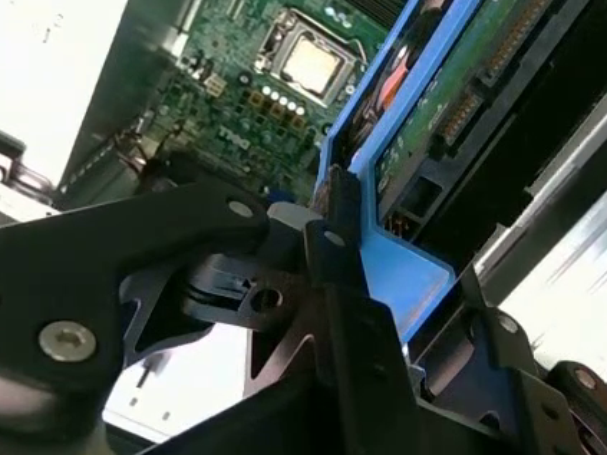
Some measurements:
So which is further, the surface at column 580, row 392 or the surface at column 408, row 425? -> The surface at column 580, row 392 sits farther back.
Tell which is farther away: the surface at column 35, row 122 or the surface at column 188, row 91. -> The surface at column 188, row 91 is further away.
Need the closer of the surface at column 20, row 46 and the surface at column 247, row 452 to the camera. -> The surface at column 247, row 452, by the look of it.
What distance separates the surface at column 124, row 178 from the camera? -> Looks like 41.6 centimeters.
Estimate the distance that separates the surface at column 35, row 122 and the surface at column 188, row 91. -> About 14.9 centimeters apart.
